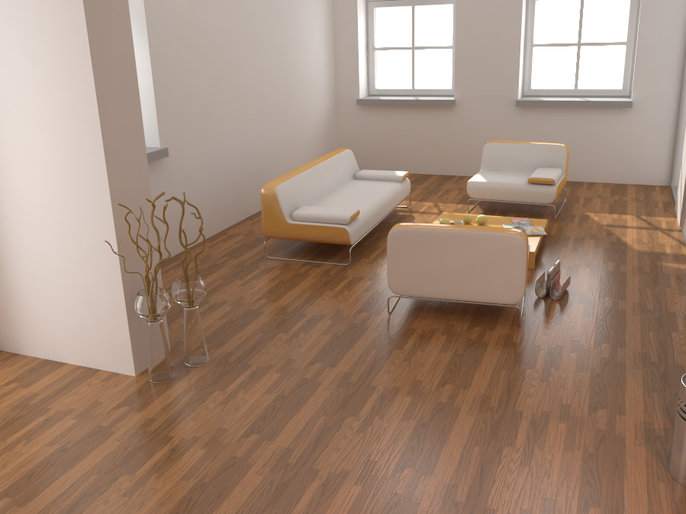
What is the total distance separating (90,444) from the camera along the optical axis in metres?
3.37

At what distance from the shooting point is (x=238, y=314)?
484 centimetres

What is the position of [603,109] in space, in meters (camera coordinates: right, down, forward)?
(3.12, -1.77, 8.09)

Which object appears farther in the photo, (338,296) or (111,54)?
(338,296)

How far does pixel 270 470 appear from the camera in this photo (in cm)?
313

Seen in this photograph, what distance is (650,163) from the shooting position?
26.6ft

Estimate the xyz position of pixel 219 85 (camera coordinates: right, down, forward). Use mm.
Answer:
(-1209, -1682, 6576)

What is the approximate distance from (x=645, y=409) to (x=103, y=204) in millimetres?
3078

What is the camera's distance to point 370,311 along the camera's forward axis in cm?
482

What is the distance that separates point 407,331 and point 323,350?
607 millimetres

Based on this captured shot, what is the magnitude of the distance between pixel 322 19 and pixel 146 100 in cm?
369

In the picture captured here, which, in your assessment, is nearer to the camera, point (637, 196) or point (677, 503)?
point (677, 503)

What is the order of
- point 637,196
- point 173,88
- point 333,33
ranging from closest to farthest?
1. point 173,88
2. point 637,196
3. point 333,33

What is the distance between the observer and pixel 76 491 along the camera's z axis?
3027mm

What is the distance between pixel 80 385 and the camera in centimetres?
393

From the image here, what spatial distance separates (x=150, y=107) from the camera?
5.72 m

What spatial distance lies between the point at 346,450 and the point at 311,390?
61 centimetres

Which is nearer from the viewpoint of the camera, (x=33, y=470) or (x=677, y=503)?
(x=677, y=503)

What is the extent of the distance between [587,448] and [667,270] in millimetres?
2748

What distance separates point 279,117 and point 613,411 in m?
5.37

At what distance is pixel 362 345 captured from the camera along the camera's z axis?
4321 millimetres

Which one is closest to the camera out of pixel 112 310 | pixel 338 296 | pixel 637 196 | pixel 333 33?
pixel 112 310

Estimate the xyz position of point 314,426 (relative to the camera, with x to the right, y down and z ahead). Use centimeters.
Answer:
(-15, 86, 346)
